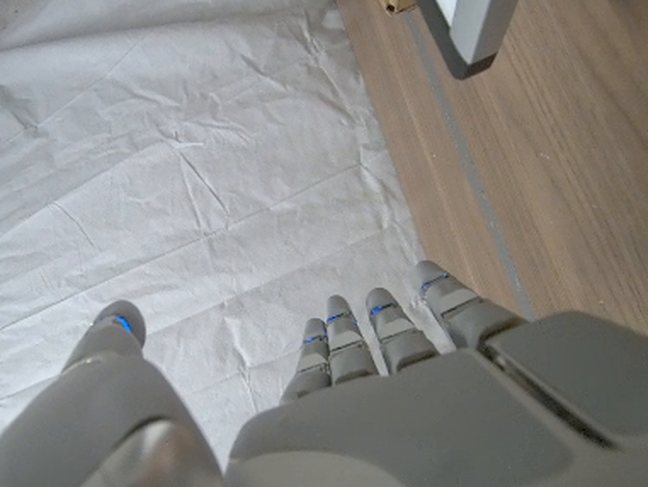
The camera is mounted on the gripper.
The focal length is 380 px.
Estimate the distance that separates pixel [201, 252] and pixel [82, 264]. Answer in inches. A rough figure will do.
Roughly 10in.
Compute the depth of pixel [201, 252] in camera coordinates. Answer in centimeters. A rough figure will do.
Its depth is about 65cm.
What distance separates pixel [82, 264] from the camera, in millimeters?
It's about 660mm away.
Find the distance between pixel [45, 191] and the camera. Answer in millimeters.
About 716mm.
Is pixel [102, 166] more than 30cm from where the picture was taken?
Yes.
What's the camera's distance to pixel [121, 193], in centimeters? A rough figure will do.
Around 69cm.
